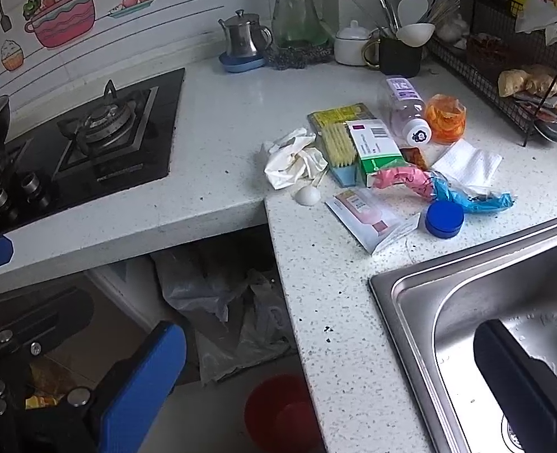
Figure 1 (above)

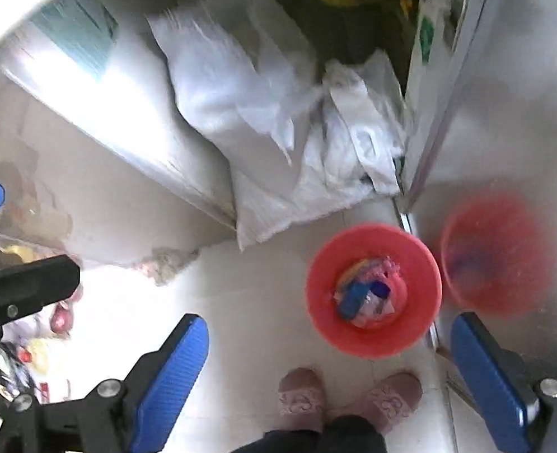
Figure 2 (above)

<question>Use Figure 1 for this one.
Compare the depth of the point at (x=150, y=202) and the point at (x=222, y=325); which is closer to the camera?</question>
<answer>The point at (x=150, y=202) is in front.</answer>
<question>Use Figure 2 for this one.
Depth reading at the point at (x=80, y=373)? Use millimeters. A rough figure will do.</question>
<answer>912 mm.</answer>
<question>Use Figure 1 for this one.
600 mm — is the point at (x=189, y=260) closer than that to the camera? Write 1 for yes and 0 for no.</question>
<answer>0</answer>
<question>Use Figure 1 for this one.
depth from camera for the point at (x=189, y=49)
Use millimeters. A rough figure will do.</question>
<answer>770 mm or so.</answer>
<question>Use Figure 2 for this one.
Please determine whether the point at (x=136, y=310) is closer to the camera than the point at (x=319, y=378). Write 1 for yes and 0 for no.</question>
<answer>0</answer>
